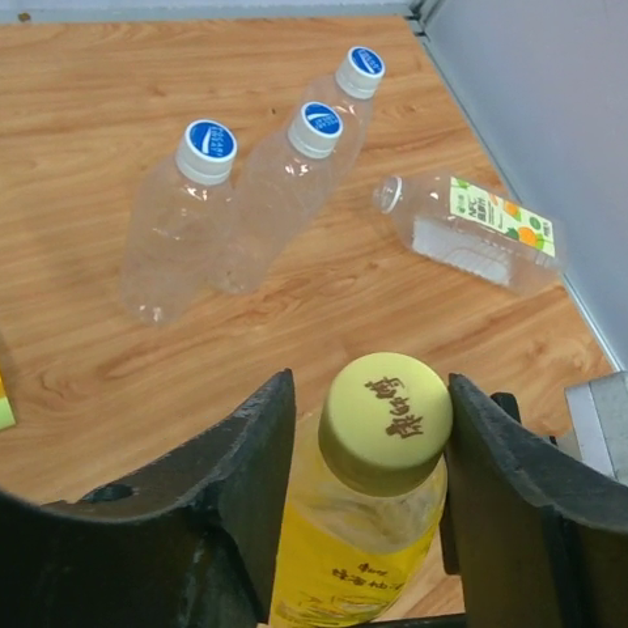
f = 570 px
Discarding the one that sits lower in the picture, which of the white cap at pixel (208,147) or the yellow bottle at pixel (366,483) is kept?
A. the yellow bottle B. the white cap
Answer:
B
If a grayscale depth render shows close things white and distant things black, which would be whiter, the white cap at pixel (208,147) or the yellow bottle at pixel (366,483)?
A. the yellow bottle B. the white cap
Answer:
A
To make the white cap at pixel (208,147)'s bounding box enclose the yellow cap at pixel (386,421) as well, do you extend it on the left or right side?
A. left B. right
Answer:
B
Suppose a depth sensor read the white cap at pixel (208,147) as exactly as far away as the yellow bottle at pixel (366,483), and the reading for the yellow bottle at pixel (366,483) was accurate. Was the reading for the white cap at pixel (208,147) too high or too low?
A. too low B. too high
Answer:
A
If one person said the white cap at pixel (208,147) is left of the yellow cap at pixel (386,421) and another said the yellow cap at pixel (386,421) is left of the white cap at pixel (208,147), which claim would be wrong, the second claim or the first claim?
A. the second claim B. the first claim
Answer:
A
